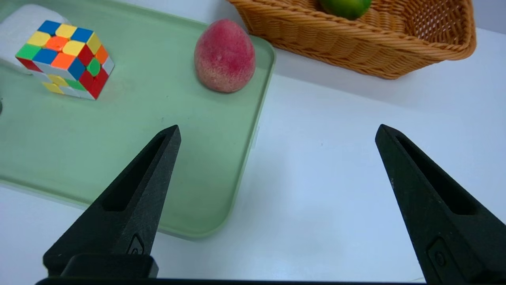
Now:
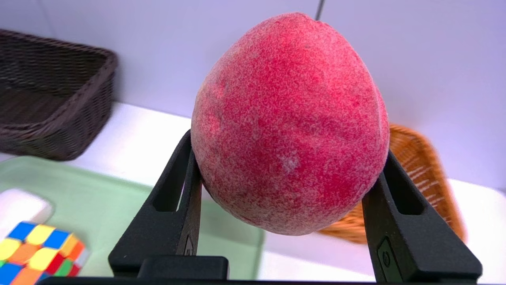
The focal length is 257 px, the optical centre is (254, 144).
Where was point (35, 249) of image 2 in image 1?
[65, 40]
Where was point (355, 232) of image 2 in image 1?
[362, 39]
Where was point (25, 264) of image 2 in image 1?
[59, 51]
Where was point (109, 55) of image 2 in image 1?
out of view
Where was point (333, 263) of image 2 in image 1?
[337, 88]
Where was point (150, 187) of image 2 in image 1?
[163, 15]
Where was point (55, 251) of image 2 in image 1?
[83, 43]
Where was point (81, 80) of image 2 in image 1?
out of view
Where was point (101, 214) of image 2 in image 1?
[118, 37]
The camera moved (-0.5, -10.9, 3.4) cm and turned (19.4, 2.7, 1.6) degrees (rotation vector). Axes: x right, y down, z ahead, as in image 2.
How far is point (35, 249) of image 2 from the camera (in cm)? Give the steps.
Match in image 1: (65, 40)
Lens distortion: small
Corrected for the turn = (65, 40) rotated by (-19.4, -2.7, -1.6) degrees = (59, 135)
Disparity in y = 135 - 249 = -114 px
Pixels from centre = 135 - 144 = -9 px
Depth = (focal length * move down - pixels from centre * move ahead) / disparity = (257 * (-10.9) - (-9) * 3.4) / (-114) = (-2801.3 - (-30.6)) / (-114) = -2770.7 / (-114) = 24.3 cm
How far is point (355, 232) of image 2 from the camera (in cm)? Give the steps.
Match in image 1: (362, 39)
Lens distortion: small
Corrected for the turn = (362, 39) rotated by (-19.4, -2.7, -1.6) degrees = (339, 130)
Disparity in y = 130 - 232 = -102 px
Pixels from centre = 130 - 144 = -14 px
Depth = (focal length * move down - pixels from centre * move ahead) / disparity = (257 * (-10.9) - (-14) * 3.4) / (-102) = (-2801.3 - (-47.6)) / (-102) = -2753.7 / (-102) = 27.0 cm
